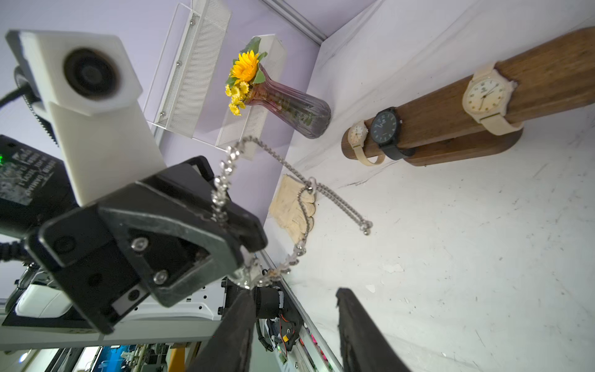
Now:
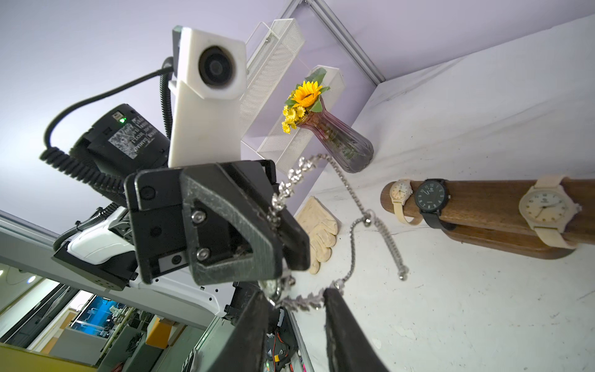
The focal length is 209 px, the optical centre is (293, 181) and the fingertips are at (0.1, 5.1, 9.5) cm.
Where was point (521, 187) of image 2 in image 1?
[461, 86]
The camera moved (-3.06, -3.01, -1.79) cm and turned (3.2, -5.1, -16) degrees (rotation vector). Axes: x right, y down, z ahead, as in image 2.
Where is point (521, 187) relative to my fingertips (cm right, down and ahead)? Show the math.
Match in image 1: (461, 86)
Lens distortion: small, but non-square pixels can throw off triangulation
Depth ≈ 20.8 cm
Right of the camera = (x − centre x) × depth ÷ focal length = (521 − 293) × 20.8 ÷ 209 = 22.7 cm
Down from the camera = (y − centre y) × depth ÷ focal length = (187 − 181) × 20.8 ÷ 209 = 0.6 cm
Offset = (right, down, depth) − fingertips = (22.7, 0.6, 20.8) − (0.1, 5.1, 9.5) = (22.6, -4.5, 11.3) cm
If I closed now, would that point be between the fingertips? no
